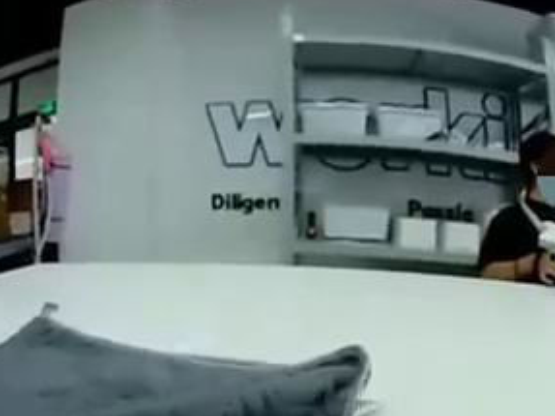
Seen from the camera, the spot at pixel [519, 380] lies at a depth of 0.33 meters.
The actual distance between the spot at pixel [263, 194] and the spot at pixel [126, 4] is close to 1.76 meters.
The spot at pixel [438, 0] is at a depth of 2.62 meters.
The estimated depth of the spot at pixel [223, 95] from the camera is 2.71 meters.
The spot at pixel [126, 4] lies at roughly 2.64 meters from the camera.
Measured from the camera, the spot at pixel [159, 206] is 2.71 meters away.
